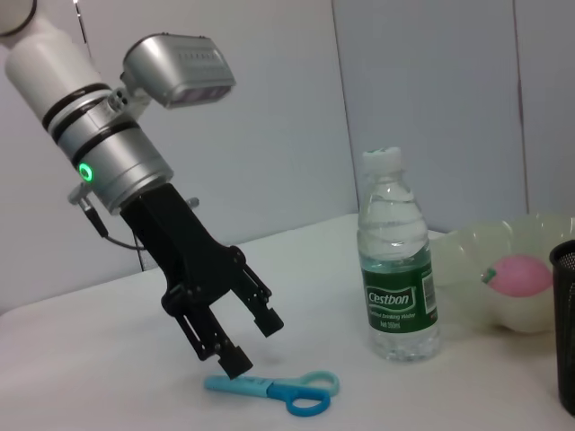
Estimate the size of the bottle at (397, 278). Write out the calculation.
Real span ≈ 17.8 cm
Opposite edges: (381, 149), (408, 361)
Span in pixels = sqrt((408 - 381)^2 + (361 - 149)^2) = 214 px
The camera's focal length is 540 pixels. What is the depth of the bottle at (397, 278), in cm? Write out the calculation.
Distance = focal length * real span / span in pixels = 540 * 17.8 / 214 = 44.9 cm
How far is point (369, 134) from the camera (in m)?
0.91
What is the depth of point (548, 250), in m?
0.57
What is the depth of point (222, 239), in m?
0.91
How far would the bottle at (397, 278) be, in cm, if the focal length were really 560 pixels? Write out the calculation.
Distance = focal length * real span / span in pixels = 560 * 17.8 / 214 = 46.6 cm
